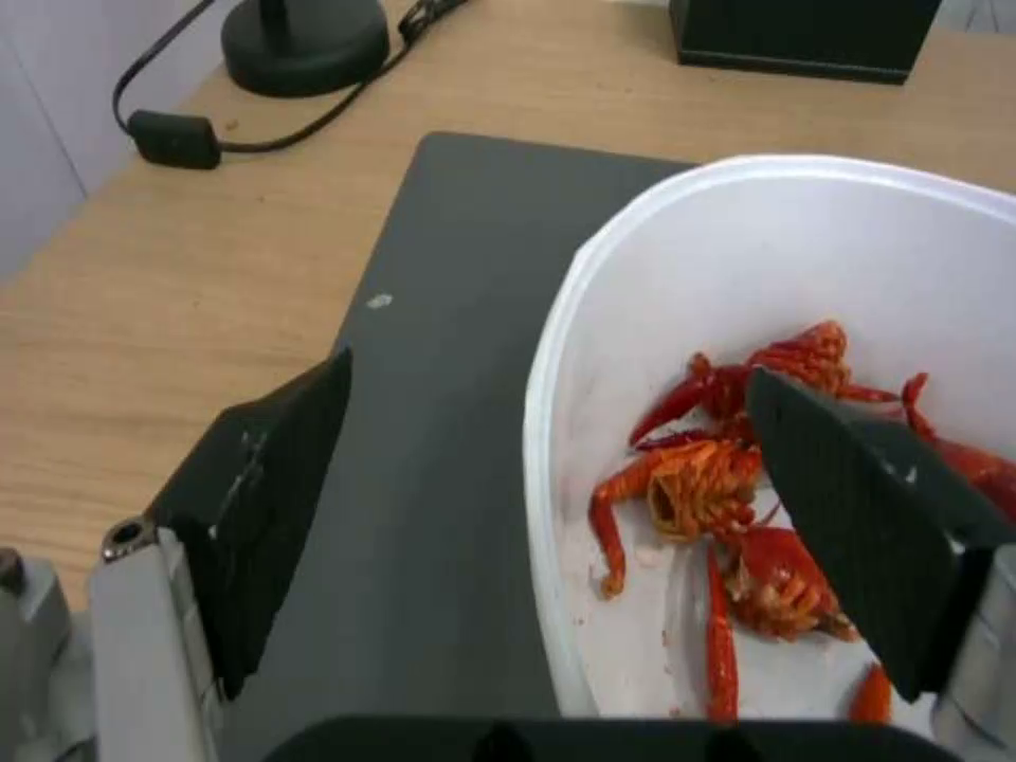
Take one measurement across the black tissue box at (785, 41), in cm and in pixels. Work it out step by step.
True size ≈ 20.3 cm
Edge pixels: (676, 41), (922, 41)
Size in pixels = 922 − 676 = 246 px
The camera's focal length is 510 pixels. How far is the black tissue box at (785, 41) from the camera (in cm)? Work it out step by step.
Distance from the camera = focal length × true size ÷ size in pixels = 510 × 20.3 ÷ 246 = 42.1 cm
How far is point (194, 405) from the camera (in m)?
0.255
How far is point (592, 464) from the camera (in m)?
0.218
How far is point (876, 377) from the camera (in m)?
0.222
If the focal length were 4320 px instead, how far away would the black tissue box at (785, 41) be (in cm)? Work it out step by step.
Distance from the camera = focal length × true size ÷ size in pixels = 4320 × 20.3 ÷ 246 = 356.5 cm
